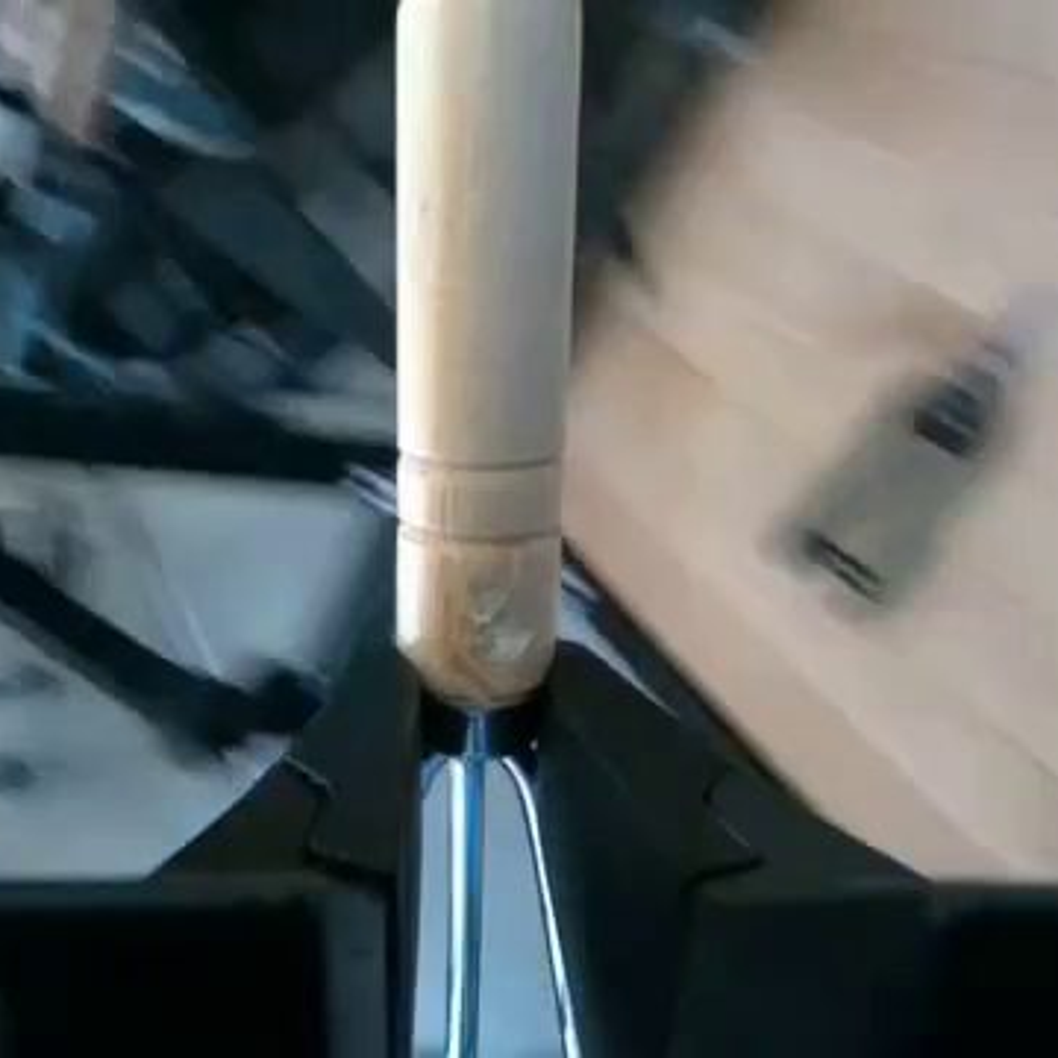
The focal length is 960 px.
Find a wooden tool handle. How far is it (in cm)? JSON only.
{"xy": [486, 48], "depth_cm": 8.2}
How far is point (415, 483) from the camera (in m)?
0.092
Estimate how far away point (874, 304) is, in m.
0.466
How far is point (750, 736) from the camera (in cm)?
51.0
